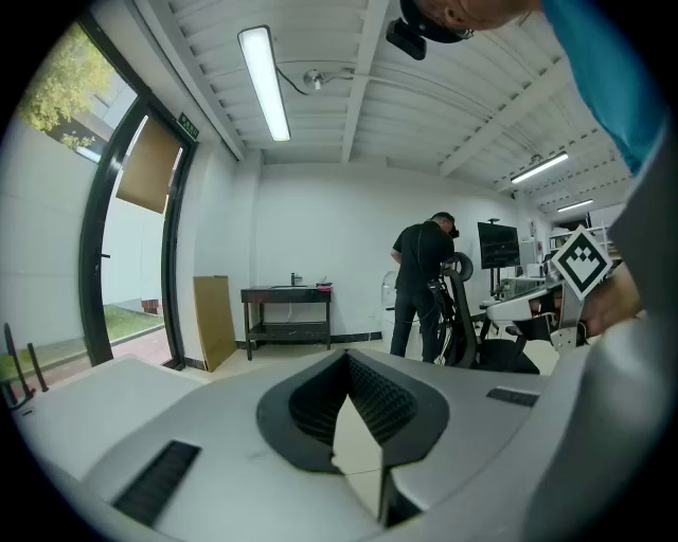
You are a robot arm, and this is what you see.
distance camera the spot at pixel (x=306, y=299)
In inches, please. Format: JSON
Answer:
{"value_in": 65.8}
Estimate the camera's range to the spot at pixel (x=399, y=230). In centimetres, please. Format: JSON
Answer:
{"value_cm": 233.5}
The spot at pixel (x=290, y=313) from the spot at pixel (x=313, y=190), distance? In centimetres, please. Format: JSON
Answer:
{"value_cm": 179.9}
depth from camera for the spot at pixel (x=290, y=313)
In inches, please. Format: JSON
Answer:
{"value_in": 77.6}
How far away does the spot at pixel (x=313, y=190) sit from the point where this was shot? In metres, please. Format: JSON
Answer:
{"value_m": 2.216}
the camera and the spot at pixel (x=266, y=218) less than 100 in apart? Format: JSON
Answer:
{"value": true}
